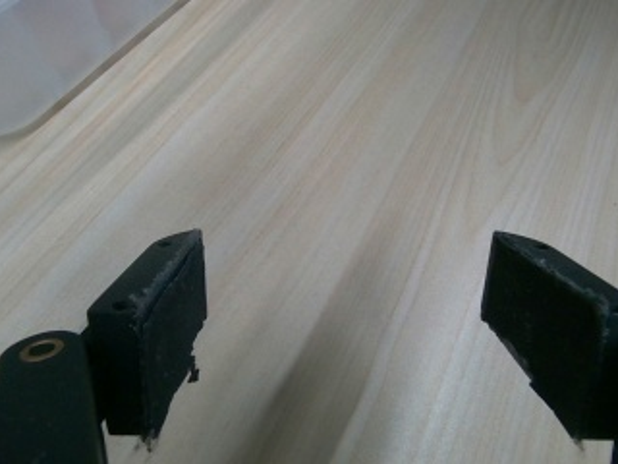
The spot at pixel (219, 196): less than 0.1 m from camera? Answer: nope
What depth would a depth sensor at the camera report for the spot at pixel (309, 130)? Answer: 0.175 m
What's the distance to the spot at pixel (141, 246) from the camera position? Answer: 0.142 m
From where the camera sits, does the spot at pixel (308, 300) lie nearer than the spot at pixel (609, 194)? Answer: yep
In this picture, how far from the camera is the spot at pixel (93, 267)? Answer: 0.137 m
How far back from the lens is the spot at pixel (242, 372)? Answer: 0.131 m
